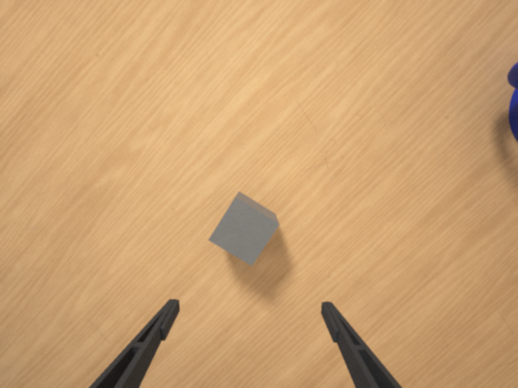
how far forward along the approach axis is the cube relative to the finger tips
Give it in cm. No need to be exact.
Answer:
5 centimeters
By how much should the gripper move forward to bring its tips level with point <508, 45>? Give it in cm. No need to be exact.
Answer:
9 centimeters
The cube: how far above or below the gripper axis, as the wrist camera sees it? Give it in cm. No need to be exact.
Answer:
Up 2 centimeters
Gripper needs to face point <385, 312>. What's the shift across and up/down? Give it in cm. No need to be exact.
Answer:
Right 11 centimeters / down 6 centimeters
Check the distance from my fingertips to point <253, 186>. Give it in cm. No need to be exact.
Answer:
10 centimeters
